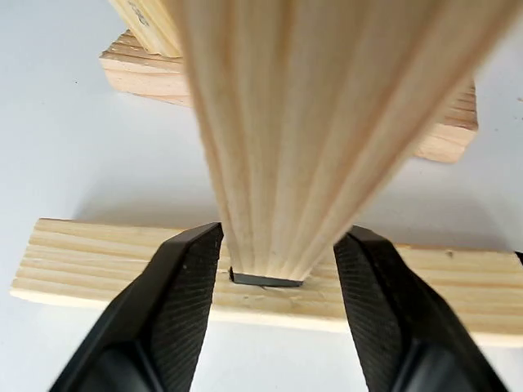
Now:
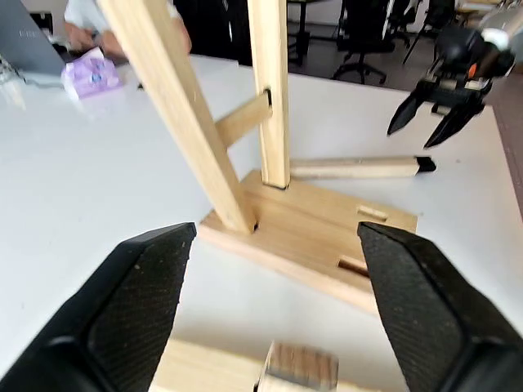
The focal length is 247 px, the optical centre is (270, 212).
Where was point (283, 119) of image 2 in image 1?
out of view
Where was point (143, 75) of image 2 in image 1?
out of view
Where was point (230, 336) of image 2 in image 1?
[187, 223]
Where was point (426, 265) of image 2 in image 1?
on the gripper
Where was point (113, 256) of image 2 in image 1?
on the gripper
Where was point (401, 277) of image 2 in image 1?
on the gripper
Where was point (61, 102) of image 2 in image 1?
out of view
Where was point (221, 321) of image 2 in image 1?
[168, 203]
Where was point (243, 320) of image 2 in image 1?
[207, 197]
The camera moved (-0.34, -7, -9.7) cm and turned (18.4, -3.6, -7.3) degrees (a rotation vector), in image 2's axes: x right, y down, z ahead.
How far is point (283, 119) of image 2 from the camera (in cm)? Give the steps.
Same point in image 1: out of view, so can't triangulate
Depth ~ 29.9 cm
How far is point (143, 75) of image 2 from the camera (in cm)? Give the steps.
Same point in image 1: out of view, so can't triangulate
Depth ~ 16.4 cm
